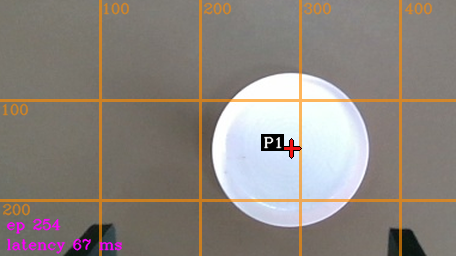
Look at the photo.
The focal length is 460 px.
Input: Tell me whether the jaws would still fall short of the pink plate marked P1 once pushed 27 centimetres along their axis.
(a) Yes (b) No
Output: a
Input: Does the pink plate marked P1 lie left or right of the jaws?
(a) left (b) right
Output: b
